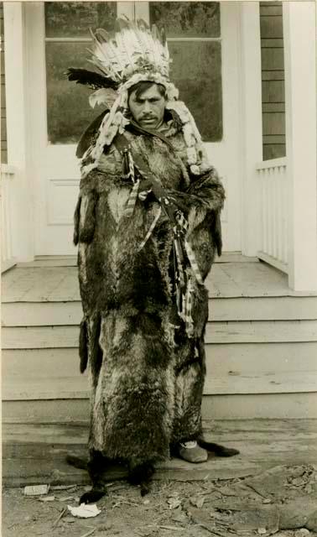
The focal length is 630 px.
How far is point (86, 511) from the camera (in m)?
2.686
